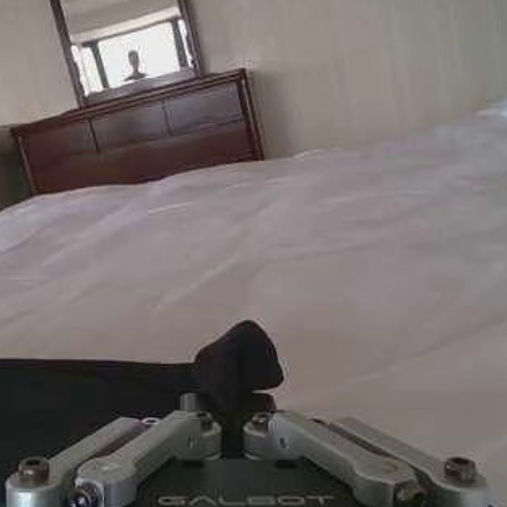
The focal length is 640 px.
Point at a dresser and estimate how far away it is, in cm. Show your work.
Position in the image: (190, 124)
Opposite edges: (24, 158), (253, 114)
Size in the image = √((253 − 24)² + (158 − 114)²) = 233 px
Actual size ≈ 112.7 cm
Distance from the camera = focal length × actual size ÷ size in the image = 640 × 112.7 ÷ 233 = 309.6 cm
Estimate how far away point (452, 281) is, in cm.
43.3
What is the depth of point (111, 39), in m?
3.320
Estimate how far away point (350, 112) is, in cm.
328.8
